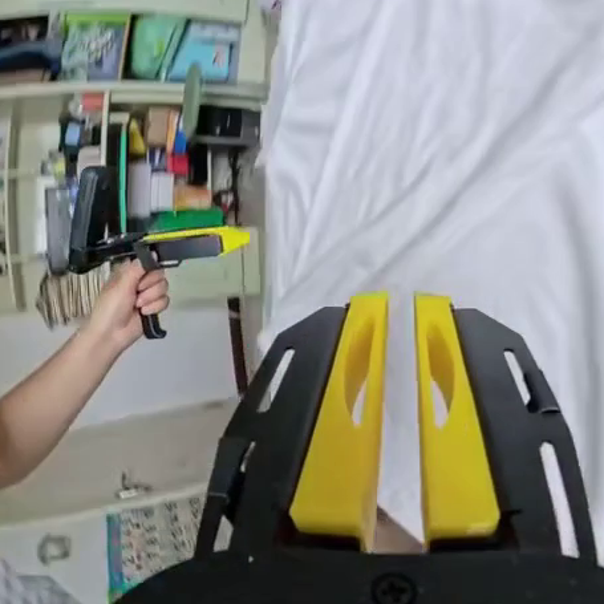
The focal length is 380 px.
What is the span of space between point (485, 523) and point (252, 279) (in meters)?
2.135

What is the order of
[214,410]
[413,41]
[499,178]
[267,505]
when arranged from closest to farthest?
[267,505] → [499,178] → [413,41] → [214,410]

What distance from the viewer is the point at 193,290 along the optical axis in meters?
2.029

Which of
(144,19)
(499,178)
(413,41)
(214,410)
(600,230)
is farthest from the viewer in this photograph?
(214,410)

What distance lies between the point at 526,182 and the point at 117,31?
218.5 cm

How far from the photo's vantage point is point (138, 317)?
40.6 cm

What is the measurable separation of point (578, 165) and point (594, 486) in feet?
0.587

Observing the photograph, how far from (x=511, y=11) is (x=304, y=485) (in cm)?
24.8

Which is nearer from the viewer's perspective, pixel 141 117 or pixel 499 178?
pixel 499 178

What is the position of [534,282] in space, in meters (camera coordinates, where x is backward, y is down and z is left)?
(-0.169, -0.011, -0.119)

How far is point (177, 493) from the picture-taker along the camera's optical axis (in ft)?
5.790

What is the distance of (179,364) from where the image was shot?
2.581 metres

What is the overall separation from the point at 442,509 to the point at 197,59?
7.472 feet

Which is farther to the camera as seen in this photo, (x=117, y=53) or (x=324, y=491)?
(x=117, y=53)

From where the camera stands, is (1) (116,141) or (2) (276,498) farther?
(1) (116,141)

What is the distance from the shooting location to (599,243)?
13.9 cm

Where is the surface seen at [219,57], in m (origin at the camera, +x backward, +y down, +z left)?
(-1.841, -1.311, 0.518)

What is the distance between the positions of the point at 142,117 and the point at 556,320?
2.250 meters

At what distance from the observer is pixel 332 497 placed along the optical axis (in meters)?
0.064

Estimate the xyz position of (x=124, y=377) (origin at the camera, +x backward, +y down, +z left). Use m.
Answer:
(-2.410, 0.481, 1.207)

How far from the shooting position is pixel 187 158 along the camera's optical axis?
2128 millimetres

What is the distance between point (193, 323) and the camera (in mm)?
2556

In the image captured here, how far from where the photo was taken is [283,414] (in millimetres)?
82
